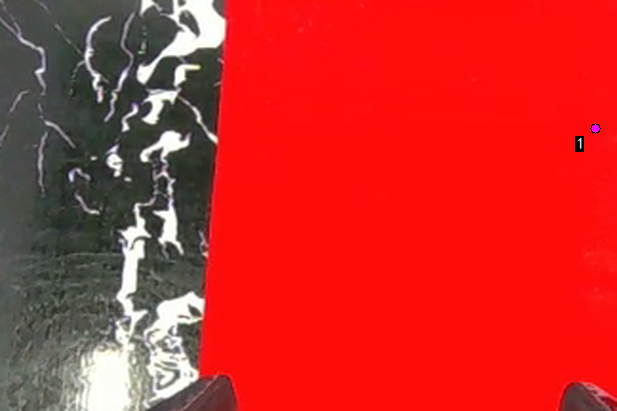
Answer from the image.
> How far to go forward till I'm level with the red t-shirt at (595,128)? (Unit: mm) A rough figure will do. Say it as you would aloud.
two hundred thirty-eight millimetres
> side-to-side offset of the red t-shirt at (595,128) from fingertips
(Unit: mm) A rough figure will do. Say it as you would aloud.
ninety-eight millimetres right
